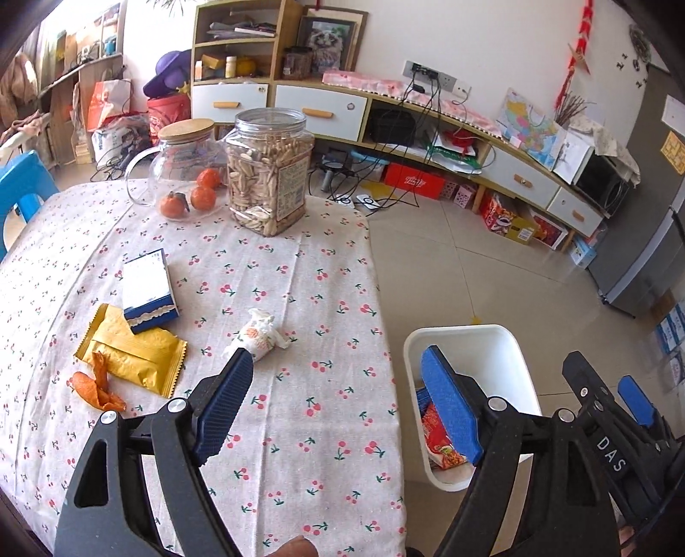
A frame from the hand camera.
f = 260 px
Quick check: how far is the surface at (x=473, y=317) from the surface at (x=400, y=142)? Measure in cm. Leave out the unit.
76.0

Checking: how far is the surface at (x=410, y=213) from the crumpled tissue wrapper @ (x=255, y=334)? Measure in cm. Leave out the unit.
96.0

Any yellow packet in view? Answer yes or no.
Yes

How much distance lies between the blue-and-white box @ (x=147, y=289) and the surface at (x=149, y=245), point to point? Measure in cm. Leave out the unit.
10.2

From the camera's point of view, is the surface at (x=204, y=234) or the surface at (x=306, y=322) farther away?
surface at (x=204, y=234)

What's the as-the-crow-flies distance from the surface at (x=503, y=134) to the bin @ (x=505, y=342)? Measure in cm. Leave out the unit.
117.5

